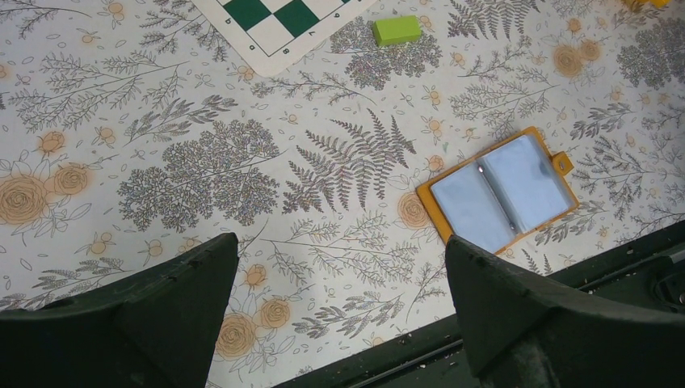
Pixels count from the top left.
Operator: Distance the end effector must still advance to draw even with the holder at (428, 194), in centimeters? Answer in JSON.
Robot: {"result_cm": 15.6}
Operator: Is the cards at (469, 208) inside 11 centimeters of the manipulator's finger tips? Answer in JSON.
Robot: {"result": false}
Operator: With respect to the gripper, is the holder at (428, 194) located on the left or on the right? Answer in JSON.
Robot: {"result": "right"}
